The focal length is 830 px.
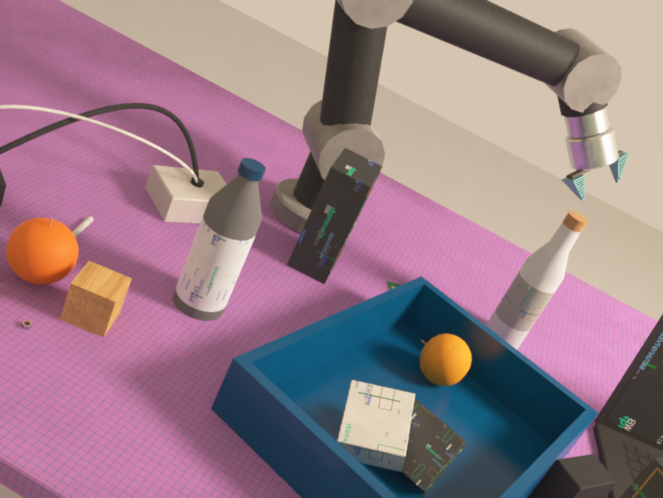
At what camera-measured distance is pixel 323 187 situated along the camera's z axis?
3.763 feet

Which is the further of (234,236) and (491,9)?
(491,9)

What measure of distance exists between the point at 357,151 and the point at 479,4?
11.04 inches

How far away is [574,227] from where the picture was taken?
1.170 m

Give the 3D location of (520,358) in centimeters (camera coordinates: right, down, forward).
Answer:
(25.1, 14.6, 110.5)

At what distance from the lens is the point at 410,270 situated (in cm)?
135.2

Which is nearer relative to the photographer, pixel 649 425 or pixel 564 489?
pixel 564 489

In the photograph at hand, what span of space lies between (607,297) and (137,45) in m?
1.057

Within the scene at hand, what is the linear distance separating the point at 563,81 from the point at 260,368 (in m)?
0.767

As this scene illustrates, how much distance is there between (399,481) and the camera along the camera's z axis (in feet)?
3.031

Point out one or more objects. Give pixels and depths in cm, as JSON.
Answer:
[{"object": "bottle", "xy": [535, 283], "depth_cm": 120.4}, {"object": "cube", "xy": [95, 299], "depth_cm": 90.8}, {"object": "box", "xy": [376, 425], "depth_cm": 88.3}]

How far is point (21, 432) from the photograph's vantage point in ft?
2.555

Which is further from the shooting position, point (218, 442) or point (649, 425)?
point (649, 425)

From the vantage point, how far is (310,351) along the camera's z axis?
990 mm

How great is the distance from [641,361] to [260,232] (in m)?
0.575

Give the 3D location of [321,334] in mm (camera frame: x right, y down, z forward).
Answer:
(-12, 101, 982)

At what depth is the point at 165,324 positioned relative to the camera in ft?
3.255

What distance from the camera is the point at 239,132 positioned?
1.535m
